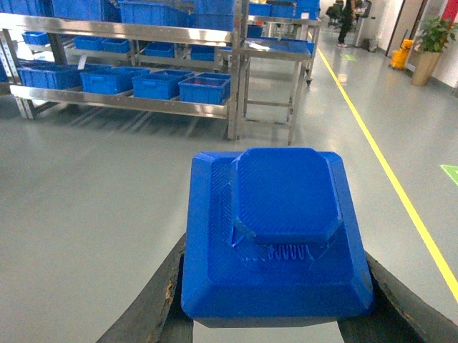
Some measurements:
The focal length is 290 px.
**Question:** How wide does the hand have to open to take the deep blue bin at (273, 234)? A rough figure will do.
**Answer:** 0.04 m

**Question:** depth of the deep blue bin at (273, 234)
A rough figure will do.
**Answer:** 0.06 m

